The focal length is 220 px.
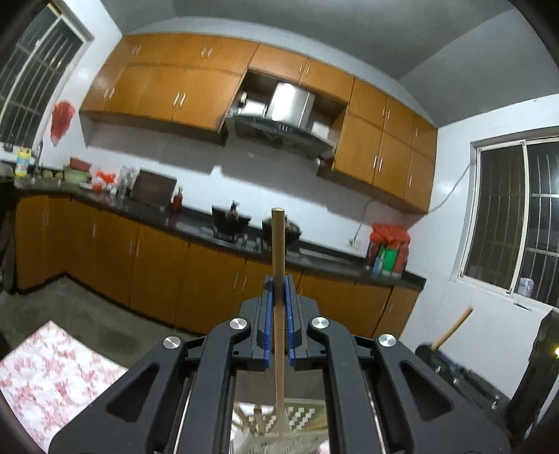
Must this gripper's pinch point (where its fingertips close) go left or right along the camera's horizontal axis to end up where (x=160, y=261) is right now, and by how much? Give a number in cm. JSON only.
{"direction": "left", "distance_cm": 78.6}

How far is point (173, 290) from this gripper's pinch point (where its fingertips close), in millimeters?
1418

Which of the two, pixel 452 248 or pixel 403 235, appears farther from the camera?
pixel 403 235

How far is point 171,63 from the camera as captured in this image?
1307 millimetres

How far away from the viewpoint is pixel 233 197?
1870 millimetres

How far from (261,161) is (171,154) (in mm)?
867

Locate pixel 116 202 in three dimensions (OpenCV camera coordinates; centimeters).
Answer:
(-126.3, -18.8, 132.9)

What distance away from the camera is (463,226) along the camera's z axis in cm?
131.3

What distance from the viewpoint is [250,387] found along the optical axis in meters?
1.036

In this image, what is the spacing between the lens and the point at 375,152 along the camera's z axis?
1.644m

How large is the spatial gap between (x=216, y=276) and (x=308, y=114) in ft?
4.717

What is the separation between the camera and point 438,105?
1.478 metres

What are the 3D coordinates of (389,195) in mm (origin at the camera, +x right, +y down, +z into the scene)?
(1000, -288, 1758)

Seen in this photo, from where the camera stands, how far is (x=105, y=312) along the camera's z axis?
1.104m

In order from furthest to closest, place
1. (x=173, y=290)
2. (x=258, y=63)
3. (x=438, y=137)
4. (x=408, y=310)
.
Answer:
1. (x=438, y=137)
2. (x=408, y=310)
3. (x=258, y=63)
4. (x=173, y=290)

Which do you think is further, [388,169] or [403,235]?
[403,235]

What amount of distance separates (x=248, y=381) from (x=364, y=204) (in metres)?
1.878

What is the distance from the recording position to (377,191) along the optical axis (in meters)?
1.803

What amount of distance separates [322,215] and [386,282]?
0.852 m

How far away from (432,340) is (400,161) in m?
1.606

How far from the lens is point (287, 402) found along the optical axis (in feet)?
0.782

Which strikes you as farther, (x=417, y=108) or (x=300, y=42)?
(x=417, y=108)

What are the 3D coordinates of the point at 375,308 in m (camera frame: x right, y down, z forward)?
(0.781, 0.658, 1.534)

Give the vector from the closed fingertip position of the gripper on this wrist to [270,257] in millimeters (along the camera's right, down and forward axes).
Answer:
(-55, 164, 1245)

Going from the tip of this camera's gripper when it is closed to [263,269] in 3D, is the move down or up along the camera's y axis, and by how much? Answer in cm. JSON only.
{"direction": "down", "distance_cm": 24.2}

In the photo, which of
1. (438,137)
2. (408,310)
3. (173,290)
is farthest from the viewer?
(438,137)

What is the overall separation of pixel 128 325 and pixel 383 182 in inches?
90.92
